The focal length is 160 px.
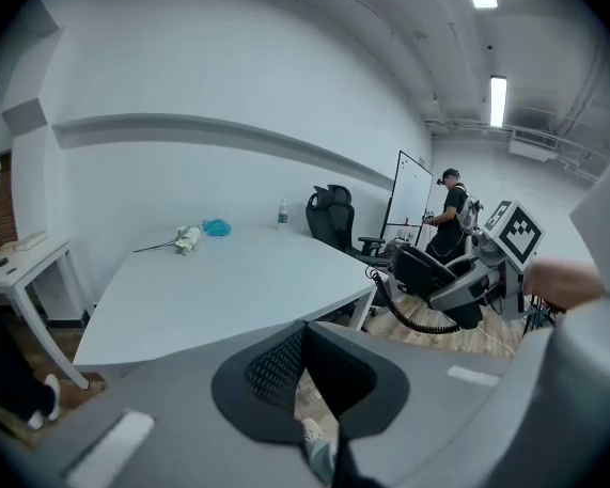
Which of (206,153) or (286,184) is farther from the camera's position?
(286,184)

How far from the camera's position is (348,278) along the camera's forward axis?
60.1 cm

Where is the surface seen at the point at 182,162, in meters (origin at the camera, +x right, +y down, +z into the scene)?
(-0.859, -0.576, 0.901)

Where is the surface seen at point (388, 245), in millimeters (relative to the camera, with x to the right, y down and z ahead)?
(1708, 18, 3101)

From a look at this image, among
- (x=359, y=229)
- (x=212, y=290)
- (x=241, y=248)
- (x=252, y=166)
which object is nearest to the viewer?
(x=212, y=290)

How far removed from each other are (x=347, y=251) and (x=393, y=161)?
5.970ft

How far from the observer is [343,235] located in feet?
4.725

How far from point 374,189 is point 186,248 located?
2.438 metres

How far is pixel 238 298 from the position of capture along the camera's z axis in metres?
0.400

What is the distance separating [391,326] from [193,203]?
1961mm

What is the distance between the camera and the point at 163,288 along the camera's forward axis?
13.98 inches

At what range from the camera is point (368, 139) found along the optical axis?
1727 millimetres

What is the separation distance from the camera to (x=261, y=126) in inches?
40.63

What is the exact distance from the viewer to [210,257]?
587mm

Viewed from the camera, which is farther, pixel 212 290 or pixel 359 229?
pixel 359 229

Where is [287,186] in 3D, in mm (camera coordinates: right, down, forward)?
(-158, -539, 1450)

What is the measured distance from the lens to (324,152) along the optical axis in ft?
4.988

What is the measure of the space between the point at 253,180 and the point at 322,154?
31.42 inches

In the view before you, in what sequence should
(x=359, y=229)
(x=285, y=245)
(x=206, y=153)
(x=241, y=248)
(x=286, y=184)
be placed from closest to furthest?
(x=241, y=248), (x=285, y=245), (x=206, y=153), (x=286, y=184), (x=359, y=229)

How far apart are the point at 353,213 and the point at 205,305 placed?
1204mm

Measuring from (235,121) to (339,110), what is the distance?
109.3 cm

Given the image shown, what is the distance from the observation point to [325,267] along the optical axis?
663mm

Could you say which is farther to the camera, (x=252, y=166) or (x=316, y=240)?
(x=252, y=166)
